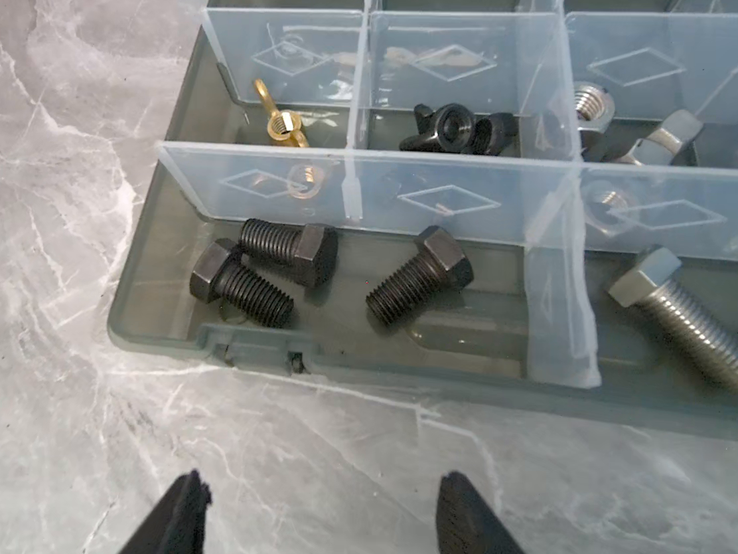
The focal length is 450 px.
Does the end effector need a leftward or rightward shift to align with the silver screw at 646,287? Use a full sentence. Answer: The silver screw at 646,287 lies to the gripper's right.
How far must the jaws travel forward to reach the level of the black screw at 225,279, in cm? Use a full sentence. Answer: Moving straight along its axis, the tool tip reaches the level of the black screw at 225,279 after 9.2 cm.
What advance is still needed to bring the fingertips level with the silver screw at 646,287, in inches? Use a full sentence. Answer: The approach depth from the fingertips to the silver screw at 646,287 is about 2.8 in.
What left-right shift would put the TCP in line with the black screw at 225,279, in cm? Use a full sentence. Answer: The arm's lateral step to align the jaws with the black screw at 225,279 is 3.6 cm left.
